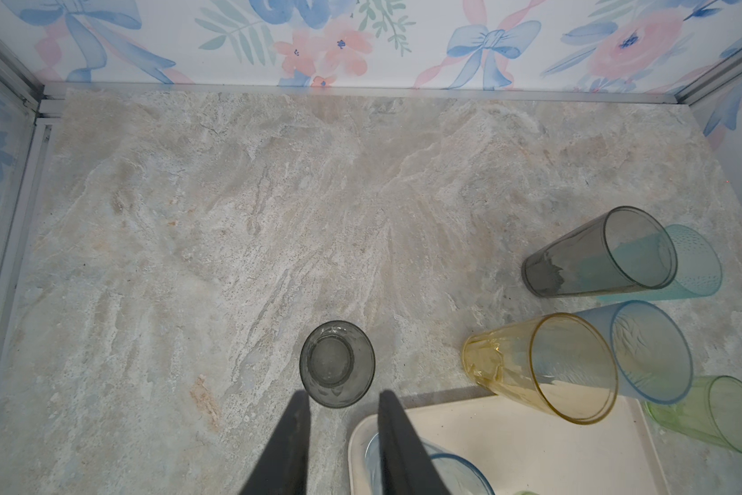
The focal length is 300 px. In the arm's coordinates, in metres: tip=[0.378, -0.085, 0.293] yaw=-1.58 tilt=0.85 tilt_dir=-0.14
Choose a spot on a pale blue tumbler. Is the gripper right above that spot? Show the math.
Pale blue tumbler: at (659, 352)
Spot straight below the gripper: (313, 370)
Offset right in the image ≈ 0.336 m
Offset up in the image ≈ 0.015 m
Image right, in the arm's axes = (cos(yaw), sin(yaw)) = (cos(-1.58), sin(-1.58)) = (-0.009, -1.000)
Image up, in the arm's axes = (-sin(yaw), cos(yaw)) = (1.000, -0.009)
Move = offset right · image right + offset up · image up = 0.336 · (-0.009, -1.000) + 0.015 · (1.000, -0.009) = (0.012, -0.336) m
Goal = tip + move = (0.378, -0.085) + (0.012, -0.336) = (0.390, -0.421) m
Length of the move = √(0.012² + (-0.336)²) = 0.336 m
Lined up (within 0.02 m)? 0.336 ≥ 0.02, so no
